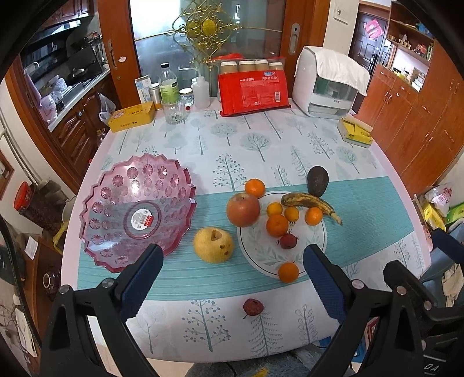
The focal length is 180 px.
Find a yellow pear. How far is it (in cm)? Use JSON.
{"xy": [213, 244], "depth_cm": 28.7}
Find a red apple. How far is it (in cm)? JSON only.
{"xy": [244, 208], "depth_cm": 33.1}
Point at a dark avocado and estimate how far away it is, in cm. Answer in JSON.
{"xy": [318, 176], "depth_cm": 38.8}
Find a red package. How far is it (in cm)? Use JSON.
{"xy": [245, 92], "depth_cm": 53.4}
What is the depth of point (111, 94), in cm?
145.4
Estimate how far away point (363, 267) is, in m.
0.306
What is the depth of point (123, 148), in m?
0.502
